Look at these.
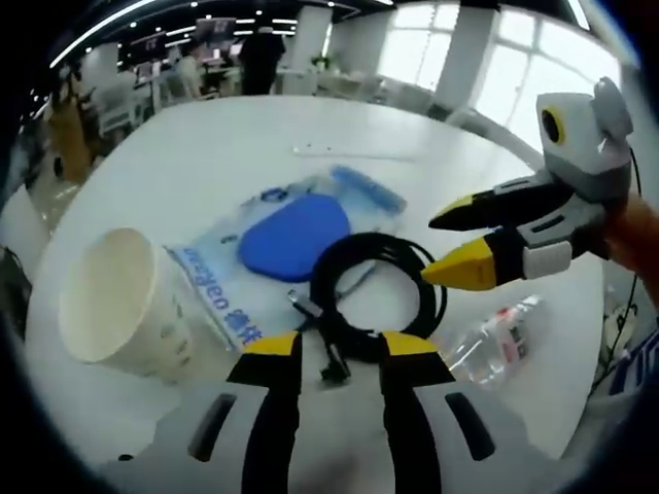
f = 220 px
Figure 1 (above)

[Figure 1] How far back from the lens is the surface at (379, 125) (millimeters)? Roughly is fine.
about 561 mm
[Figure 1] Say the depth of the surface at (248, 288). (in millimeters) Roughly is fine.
about 143 mm
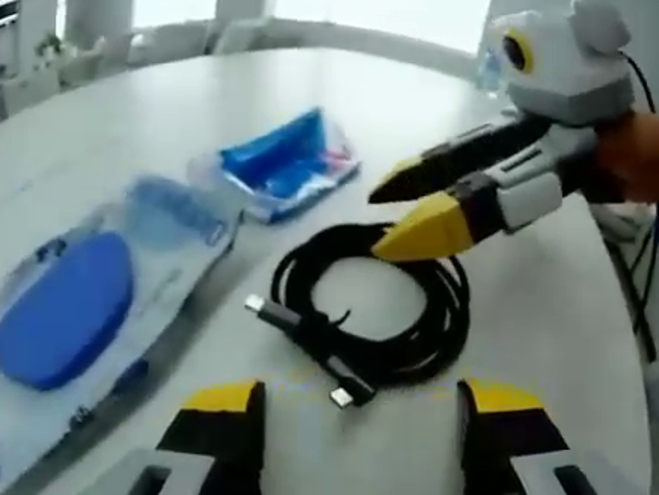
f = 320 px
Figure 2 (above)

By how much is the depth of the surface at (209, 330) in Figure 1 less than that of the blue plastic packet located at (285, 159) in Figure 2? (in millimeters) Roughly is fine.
134 mm
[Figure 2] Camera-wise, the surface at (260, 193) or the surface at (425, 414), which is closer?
the surface at (425, 414)
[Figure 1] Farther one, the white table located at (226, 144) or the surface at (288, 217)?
the white table located at (226, 144)
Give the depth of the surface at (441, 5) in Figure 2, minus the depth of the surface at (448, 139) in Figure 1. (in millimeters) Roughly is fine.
895 mm
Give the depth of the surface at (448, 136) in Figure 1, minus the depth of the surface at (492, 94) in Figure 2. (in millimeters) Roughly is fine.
-338 mm
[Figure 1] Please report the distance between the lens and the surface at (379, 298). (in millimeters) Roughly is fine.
about 168 mm
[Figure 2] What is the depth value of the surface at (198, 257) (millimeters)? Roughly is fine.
about 155 mm
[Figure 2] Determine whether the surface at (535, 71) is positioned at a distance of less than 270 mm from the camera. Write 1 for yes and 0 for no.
1
